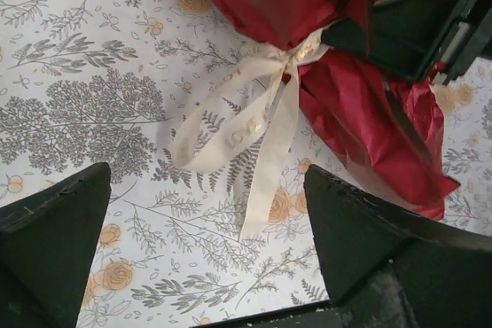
Operator: How far forward, along the gripper's axis, is the cream ribbon from the tips of the jaws?
Robot: 12.1 centimetres.
Operator: State the lateral offset of the cream ribbon with respect to the gripper tips.
Robot: Right 6.2 centimetres.
